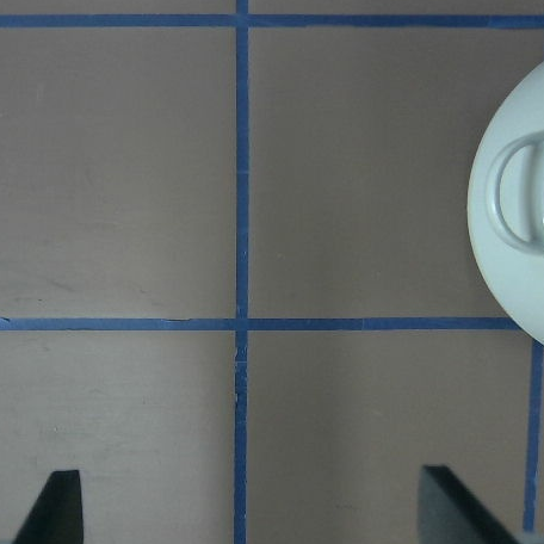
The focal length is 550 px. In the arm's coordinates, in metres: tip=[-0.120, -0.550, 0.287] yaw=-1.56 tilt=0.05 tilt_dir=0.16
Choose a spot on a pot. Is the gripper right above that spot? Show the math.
Pot: at (524, 199)
Spot straight below the gripper: (221, 334)
Offset right in the picture ≈ 0.177 m
Offset up in the picture ≈ 0.096 m
Picture right, in the arm's axes = (cos(yaw), sin(yaw)) = (cos(-1.56), sin(-1.56)) = (0.011, -1.000)
Picture up, in the arm's axes = (-sin(yaw), cos(yaw)) = (1.000, 0.011)
Move = offset right × picture right + offset up × picture up = 0.177 × (0.011, -1.000) + 0.096 × (1.000, 0.011) = (0.098, -0.176) m
Target = tip + move = (-0.120, -0.550) + (0.098, -0.176) = (-0.022, -0.726) m
Distance to move = √(0.098² + (-0.176)²) = 0.201 m
Lined up (within 0.02 m)? 0.201 ≥ 0.02, so no
